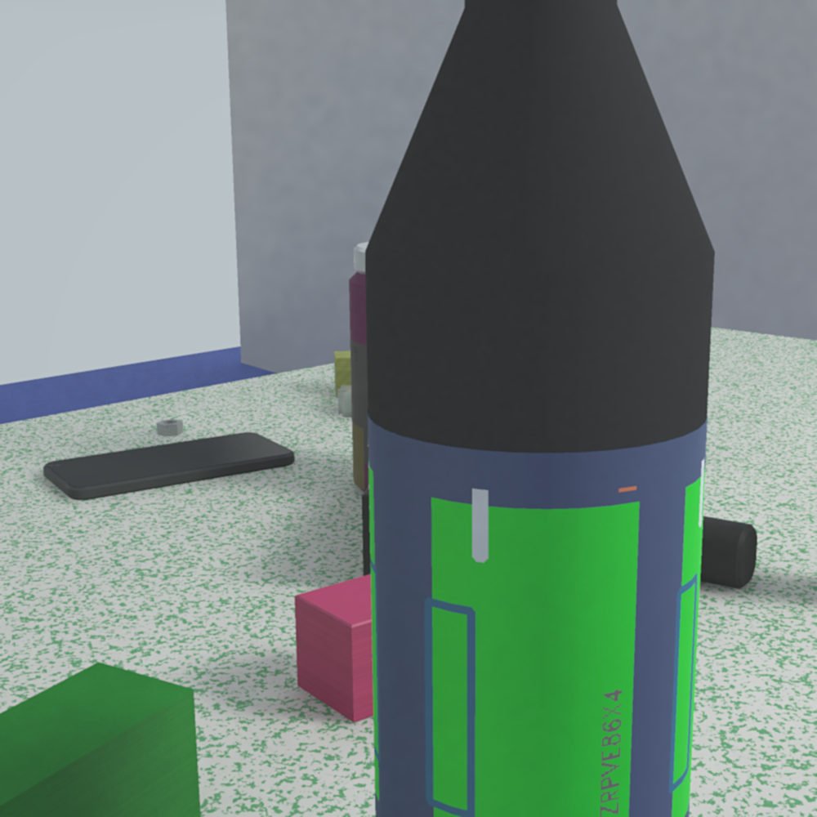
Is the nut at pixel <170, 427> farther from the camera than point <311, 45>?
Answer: No
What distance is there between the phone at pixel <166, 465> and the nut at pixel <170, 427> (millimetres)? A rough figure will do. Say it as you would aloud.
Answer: One hundred seven millimetres
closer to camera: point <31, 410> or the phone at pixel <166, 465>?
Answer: The phone at pixel <166, 465>
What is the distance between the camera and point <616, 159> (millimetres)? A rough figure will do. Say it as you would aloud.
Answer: Two hundred thirty-five millimetres
